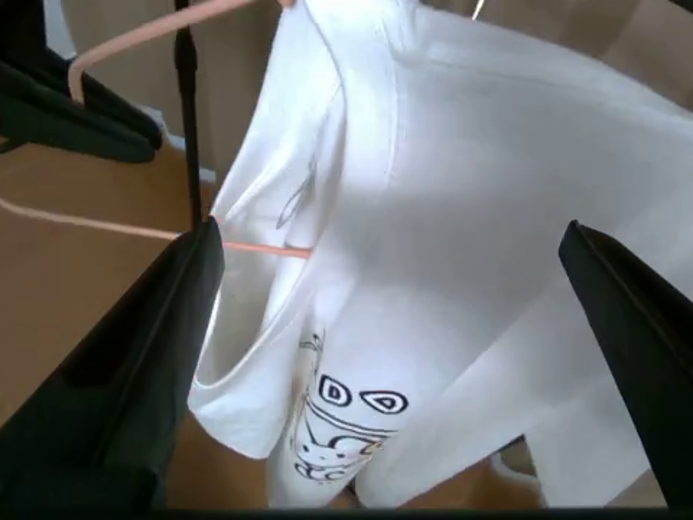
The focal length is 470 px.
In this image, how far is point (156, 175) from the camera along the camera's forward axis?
1466mm

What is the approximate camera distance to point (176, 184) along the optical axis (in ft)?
4.821

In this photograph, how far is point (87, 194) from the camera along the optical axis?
1.375 m

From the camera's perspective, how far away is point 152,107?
1321 millimetres

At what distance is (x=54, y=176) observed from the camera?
137.7cm

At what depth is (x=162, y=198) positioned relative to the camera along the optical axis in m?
1.427

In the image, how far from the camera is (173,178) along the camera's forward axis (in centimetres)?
147.6
